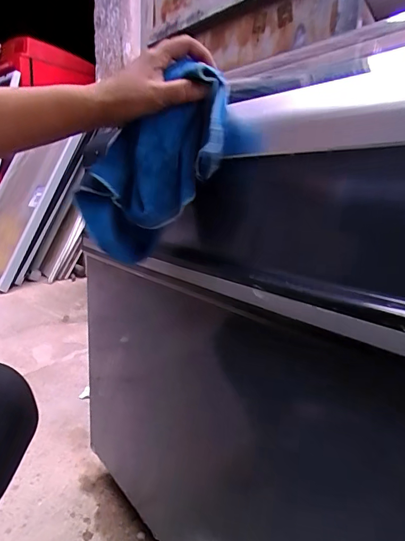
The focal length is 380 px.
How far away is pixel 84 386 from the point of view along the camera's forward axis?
1209 millimetres

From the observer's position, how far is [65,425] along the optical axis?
1.017m

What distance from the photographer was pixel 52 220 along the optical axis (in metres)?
1.961

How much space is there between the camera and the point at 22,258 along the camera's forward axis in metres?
1.969

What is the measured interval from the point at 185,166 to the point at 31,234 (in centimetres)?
181.1

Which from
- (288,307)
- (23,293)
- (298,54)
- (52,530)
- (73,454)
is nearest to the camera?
(288,307)

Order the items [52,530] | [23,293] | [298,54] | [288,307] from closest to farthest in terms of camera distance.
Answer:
1. [288,307]
2. [298,54]
3. [52,530]
4. [23,293]

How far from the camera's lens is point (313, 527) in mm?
705

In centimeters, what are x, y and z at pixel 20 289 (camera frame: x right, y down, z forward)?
(-88.8, 9.2, 186.0)

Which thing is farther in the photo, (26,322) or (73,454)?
(26,322)

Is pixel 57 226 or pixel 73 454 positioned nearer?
pixel 73 454

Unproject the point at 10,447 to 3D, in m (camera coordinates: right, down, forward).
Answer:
(-0.248, 0.228, 0.491)

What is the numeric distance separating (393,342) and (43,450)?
0.911 metres

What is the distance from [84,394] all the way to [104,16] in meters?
1.869

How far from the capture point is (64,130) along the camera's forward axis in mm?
396

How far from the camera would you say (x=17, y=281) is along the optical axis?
1.931 metres

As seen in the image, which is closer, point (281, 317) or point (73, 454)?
point (281, 317)

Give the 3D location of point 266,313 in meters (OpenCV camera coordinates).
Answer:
(0.065, 0.044, 0.388)

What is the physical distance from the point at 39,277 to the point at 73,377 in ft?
3.125

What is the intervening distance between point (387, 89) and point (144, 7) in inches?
78.57

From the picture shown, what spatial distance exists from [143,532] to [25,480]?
299 mm

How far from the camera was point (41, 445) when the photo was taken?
936 millimetres

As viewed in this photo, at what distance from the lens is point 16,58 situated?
226.6 cm
